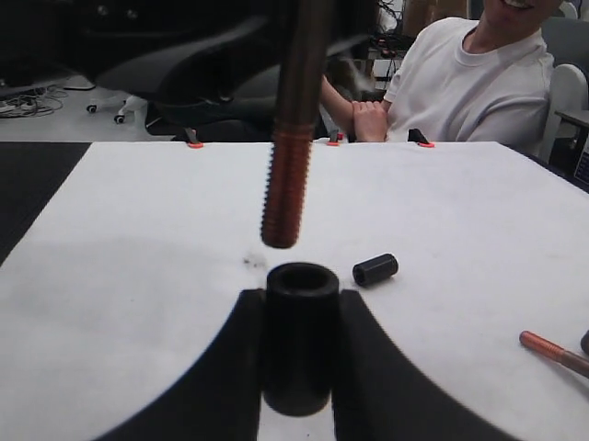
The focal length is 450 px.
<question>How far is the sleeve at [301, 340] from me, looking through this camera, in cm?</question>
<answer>Its depth is about 10 centimeters.</answer>
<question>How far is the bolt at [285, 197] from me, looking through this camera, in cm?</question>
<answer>Its depth is about 9 centimeters.</answer>
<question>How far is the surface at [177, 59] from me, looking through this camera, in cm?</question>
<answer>Its depth is about 12 centimeters.</answer>
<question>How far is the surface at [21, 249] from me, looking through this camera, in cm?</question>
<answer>Its depth is about 36 centimeters.</answer>
